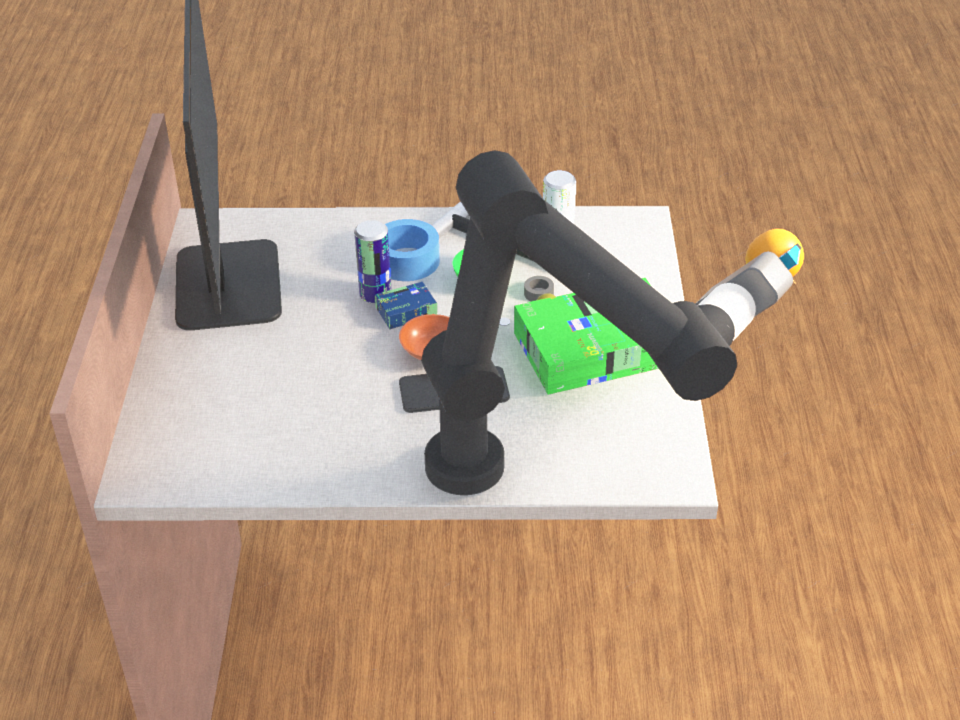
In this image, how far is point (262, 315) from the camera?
2.26 meters

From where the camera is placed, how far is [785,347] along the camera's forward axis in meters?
3.60

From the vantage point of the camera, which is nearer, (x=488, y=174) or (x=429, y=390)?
(x=488, y=174)

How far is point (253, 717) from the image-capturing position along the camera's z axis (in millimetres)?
2772

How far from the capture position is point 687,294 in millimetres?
3763

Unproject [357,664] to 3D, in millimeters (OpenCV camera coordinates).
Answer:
(-248, 617, 2865)

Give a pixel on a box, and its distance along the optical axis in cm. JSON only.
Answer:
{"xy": [405, 304], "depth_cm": 225.1}

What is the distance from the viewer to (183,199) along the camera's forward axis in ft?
13.52

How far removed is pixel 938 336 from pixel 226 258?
2.03 metres

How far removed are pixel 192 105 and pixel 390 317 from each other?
1.602 feet

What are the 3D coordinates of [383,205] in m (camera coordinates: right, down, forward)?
(-0.279, -0.447, 4.088)

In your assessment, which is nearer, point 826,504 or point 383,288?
point 383,288

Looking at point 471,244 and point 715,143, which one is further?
point 715,143

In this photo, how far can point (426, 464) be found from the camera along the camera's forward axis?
1980 mm

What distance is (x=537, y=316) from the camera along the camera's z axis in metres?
2.18

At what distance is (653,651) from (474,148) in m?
1.93

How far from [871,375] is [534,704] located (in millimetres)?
1298

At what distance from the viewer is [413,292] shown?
2274mm
